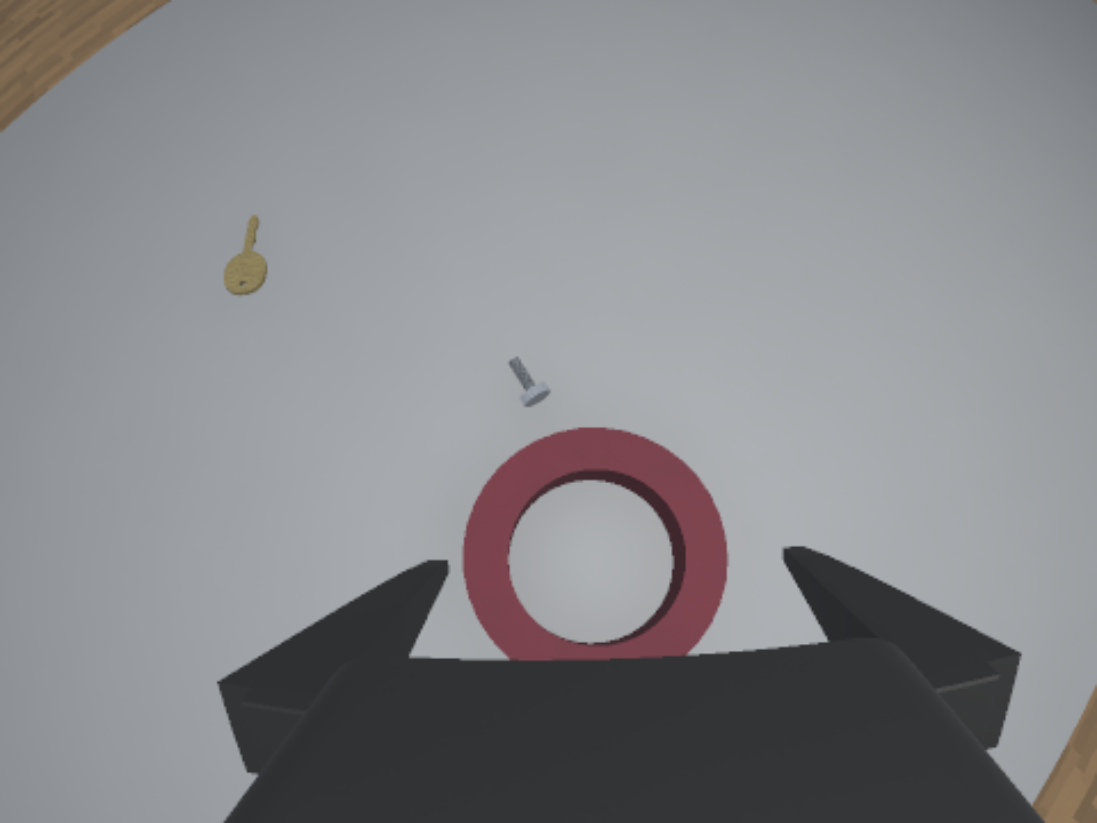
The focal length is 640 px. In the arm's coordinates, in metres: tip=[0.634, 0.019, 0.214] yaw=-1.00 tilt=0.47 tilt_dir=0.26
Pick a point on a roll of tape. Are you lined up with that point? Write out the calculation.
Roll of tape: pixel (631, 474)
Where the gripper would land: (577, 580)
Error right in the image ≈ 0.023 m
Error up in the image ≈ 0.045 m
Image right, in the arm's axes = (cos(yaw), sin(yaw)) = (cos(-1.00), sin(-1.00)) = (0.540, -0.841)
Image up, in the arm's axes = (-sin(yaw), cos(yaw)) = (0.841, 0.540)
Move = error right × image right + error up × image up = 0.023 × (0.540, -0.841) + 0.045 × (0.841, 0.540) = (0.050, 0.005) m
New position = tip + move = (0.634, 0.019) + (0.050, 0.005) = (0.684, 0.024) m
Distance to move = √(0.050² + 0.005²) = 0.050 m
Lined up (within 0.02 m)? 0.050 ≥ 0.02, so no
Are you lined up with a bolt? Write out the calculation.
Bolt: pixel (526, 385)
Where the gripper would land: (577, 580)
Error right in the image ≈ -0.023 m
Error up in the image ≈ 0.091 m
Image right, in the arm's axes = (cos(yaw), sin(yaw)) = (cos(-1.00), sin(-1.00)) = (0.540, -0.841)
Image up, in the arm's axes = (-sin(yaw), cos(yaw)) = (0.841, 0.540)
Move = error right × image right + error up × image up = -0.023 × (0.540, -0.841) + 0.091 × (0.841, 0.540) = (0.064, 0.068) m
New position = tip + move = (0.634, 0.019) + (0.064, 0.068) = (0.698, 0.087) m
Distance to move = √(0.064² + 0.068²) = 0.093 m
Lined up (within 0.02 m)? 0.093 ≥ 0.02, so no
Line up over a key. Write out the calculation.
Key: pixel (245, 266)
Where the gripper would land: (577, 580)
Error right in the image ≈ -0.180 m
Error up in the image ≈ 0.160 m
Image right, in the arm's axes = (cos(yaw), sin(yaw)) = (cos(-1.00), sin(-1.00)) = (0.540, -0.841)
Image up, in the arm's axes = (-sin(yaw), cos(yaw)) = (0.841, 0.540)
Move = error right × image right + error up × image up = -0.180 × (0.540, -0.841) + 0.160 × (0.841, 0.540) = (0.037, 0.238) m
New position = tip + move = (0.634, 0.019) + (0.037, 0.238) = (0.671, 0.257) m
Distance to move = √(0.037² + 0.238²) = 0.241 m
Lined up already (within 0.02 m)? 0.241 ≥ 0.02, so no
